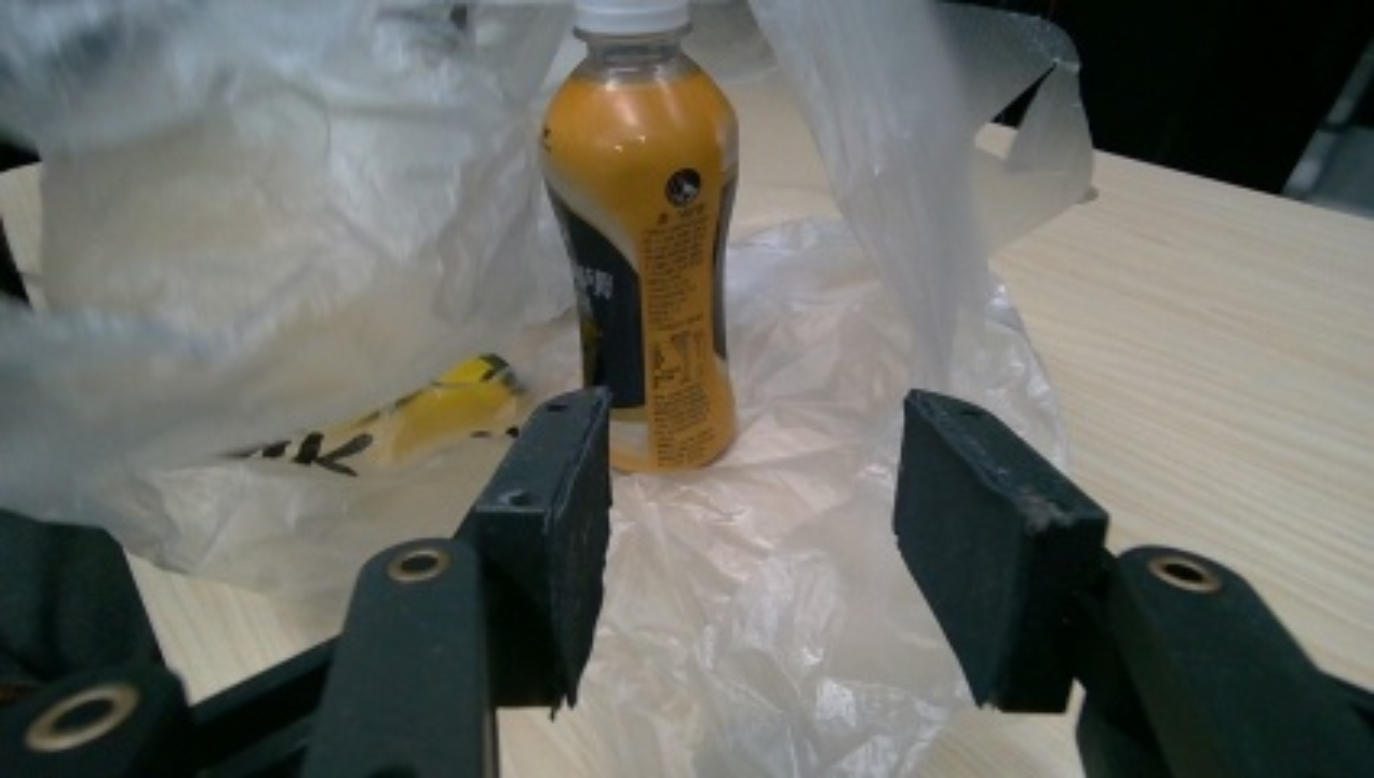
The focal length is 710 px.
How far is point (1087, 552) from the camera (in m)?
0.069
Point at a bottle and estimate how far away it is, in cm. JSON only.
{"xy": [643, 131], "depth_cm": 18.0}
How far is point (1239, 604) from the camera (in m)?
0.060
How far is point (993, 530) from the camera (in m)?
0.075
